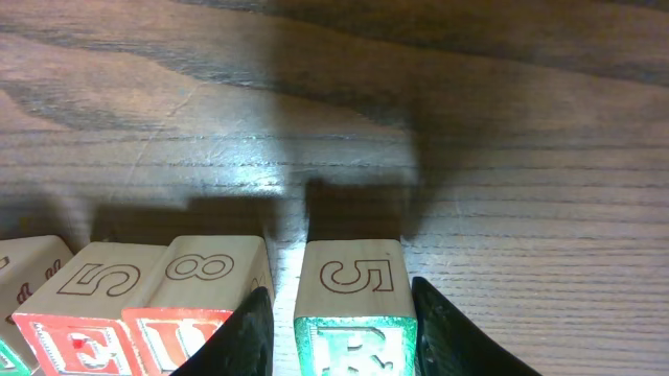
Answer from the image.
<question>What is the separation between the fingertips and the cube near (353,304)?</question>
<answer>14 mm.</answer>
